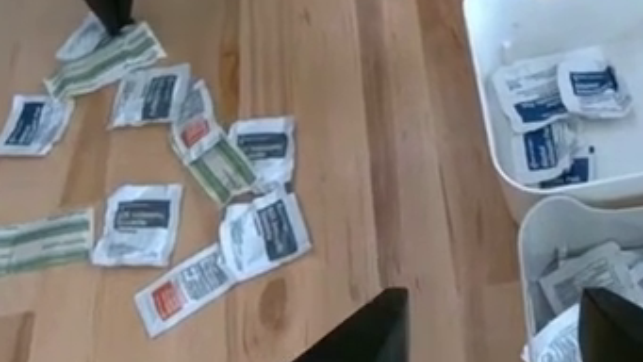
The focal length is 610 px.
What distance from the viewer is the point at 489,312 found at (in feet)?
1.090

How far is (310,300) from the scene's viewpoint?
14.49 inches

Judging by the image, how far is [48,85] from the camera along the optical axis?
1.640 feet

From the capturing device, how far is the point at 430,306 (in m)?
0.344

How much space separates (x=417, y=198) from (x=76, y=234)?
22.5 cm

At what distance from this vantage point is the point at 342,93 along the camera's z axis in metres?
0.425

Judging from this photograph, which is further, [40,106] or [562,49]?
[40,106]

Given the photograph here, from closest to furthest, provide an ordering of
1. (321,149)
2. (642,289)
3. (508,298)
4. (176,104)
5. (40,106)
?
(642,289) < (508,298) < (321,149) < (176,104) < (40,106)

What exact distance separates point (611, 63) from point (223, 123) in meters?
0.263

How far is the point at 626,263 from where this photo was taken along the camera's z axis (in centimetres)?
30.4

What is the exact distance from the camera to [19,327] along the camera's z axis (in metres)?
0.418

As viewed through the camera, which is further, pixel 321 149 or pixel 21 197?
pixel 21 197

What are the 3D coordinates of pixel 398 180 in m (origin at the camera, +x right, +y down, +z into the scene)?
(0.050, -0.001, 0.384)

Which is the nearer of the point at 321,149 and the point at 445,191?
the point at 445,191

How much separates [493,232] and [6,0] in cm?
44.0

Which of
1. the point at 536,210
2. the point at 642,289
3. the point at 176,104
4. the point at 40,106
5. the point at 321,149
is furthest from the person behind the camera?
the point at 40,106

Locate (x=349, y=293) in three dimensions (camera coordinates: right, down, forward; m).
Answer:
(0.018, 0.066, 0.362)

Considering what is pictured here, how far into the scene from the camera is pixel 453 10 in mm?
429

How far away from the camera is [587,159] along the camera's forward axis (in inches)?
13.47

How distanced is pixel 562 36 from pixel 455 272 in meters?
0.165

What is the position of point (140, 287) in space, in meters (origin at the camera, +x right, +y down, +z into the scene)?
(-0.109, 0.067, 0.404)

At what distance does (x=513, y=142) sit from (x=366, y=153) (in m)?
0.095

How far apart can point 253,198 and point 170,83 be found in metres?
0.119
